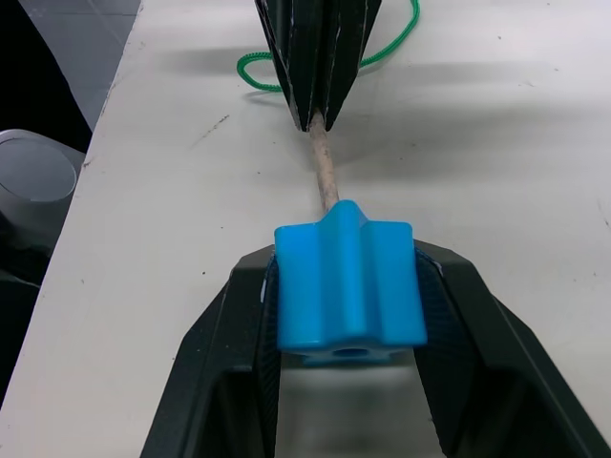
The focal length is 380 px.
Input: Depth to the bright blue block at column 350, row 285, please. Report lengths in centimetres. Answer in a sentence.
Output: The camera sees the bright blue block at column 350, row 285 at a depth of 7.3 centimetres.
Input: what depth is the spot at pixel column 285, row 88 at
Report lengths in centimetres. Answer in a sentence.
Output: The spot at pixel column 285, row 88 sits 10.9 centimetres from the camera.
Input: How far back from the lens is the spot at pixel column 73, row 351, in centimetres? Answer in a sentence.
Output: From where the picture was taken, the spot at pixel column 73, row 351 is about 9.3 centimetres away.
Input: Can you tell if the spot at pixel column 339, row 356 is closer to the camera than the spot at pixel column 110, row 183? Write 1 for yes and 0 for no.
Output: 1
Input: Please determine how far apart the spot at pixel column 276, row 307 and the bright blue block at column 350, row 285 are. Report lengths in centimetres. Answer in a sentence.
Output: Measured in 3D, the distance from the spot at pixel column 276, row 307 to the bright blue block at column 350, row 285 is 1.6 centimetres.
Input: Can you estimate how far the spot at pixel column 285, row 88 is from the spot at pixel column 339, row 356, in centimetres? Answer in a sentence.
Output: The real-world distance between the spot at pixel column 339, row 356 and the spot at pixel column 285, row 88 is approximately 7.5 centimetres.
